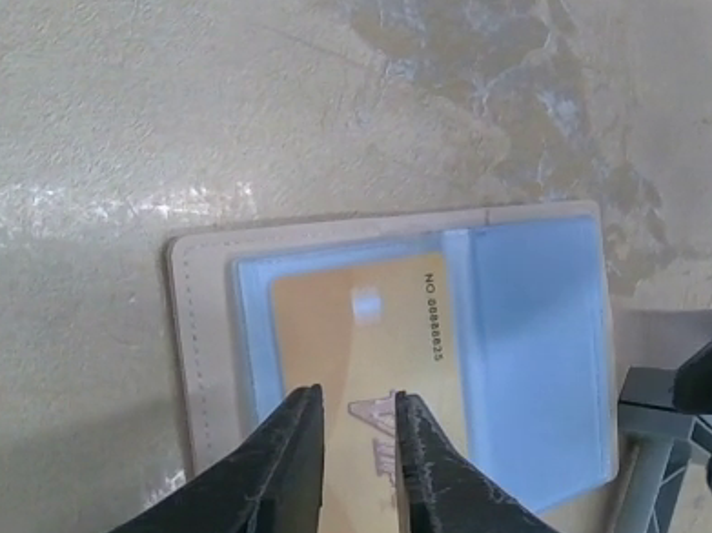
Input: How far apart are the point at (330, 66) and the point at (660, 419) in real space, point to point?
A: 9 cm
B: 16 cm
Output: B
Input: How far apart are the point at (326, 82) and the point at (31, 73) in real space, point to point?
A: 7 cm
B: 11 cm
C: 5 cm
Output: A
Input: How far apart are the point at (454, 130) and the point at (335, 361) in real space, point to point?
A: 16 cm
B: 63 cm
C: 32 cm
D: 8 cm
Output: D
